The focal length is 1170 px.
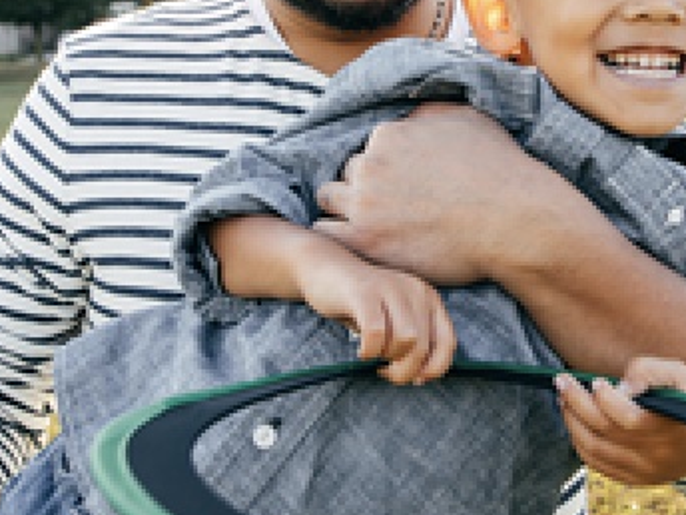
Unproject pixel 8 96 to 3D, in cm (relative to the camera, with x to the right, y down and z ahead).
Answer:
(-917, -449, 3344)

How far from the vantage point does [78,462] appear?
1771mm

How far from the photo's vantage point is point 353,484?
1.51m

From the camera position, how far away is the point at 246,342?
160 cm

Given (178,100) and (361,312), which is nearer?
(361,312)

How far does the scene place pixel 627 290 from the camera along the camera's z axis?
5.02 ft

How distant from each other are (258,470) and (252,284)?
9.2 inches

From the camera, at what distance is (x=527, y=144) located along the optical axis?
170 cm

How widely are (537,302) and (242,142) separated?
64cm

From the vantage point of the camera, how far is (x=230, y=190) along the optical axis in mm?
1556

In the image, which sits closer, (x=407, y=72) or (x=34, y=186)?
(x=407, y=72)

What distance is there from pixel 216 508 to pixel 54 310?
116 centimetres

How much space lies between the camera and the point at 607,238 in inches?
60.8

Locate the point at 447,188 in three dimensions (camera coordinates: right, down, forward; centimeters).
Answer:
(14, -9, 155)

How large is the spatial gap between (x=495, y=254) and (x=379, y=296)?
0.70 feet

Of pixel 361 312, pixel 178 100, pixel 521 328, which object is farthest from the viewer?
pixel 178 100

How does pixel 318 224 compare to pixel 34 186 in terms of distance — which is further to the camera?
pixel 34 186

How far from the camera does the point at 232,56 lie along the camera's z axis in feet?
6.70

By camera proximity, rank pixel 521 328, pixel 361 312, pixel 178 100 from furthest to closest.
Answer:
pixel 178 100, pixel 521 328, pixel 361 312

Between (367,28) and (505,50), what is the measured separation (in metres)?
0.28

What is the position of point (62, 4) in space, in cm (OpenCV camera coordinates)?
(-1050, -955, 4498)

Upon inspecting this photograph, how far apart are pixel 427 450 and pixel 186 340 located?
383mm

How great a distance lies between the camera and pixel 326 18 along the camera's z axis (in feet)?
6.64
